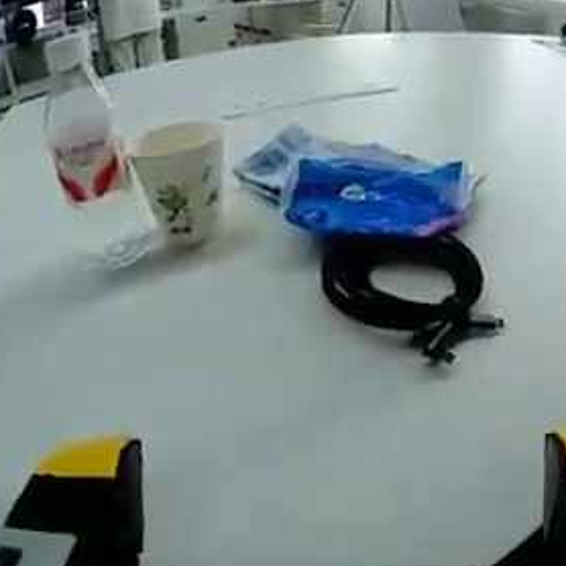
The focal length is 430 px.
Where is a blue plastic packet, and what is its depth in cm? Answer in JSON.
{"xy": [334, 194], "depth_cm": 32.5}
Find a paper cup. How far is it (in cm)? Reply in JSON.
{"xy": [176, 157], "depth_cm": 27.1}
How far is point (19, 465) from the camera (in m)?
0.163
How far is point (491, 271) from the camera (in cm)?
29.9
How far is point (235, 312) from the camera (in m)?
0.266
